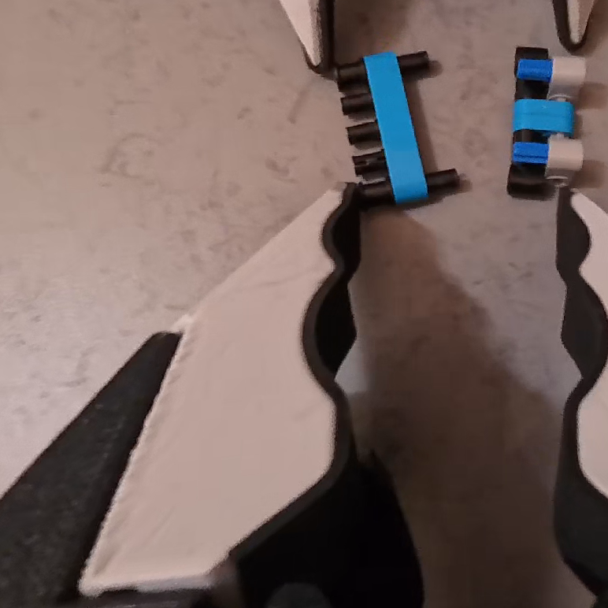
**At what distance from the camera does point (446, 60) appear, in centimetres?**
Approximately 15.6 centimetres.

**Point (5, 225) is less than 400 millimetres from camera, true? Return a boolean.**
True

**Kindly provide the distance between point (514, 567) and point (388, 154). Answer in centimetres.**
Approximately 9.6 centimetres.

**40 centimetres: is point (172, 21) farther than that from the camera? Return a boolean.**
False

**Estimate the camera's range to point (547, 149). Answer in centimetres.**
Approximately 13.5 centimetres.

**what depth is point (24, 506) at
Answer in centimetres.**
Approximately 8.0 centimetres.

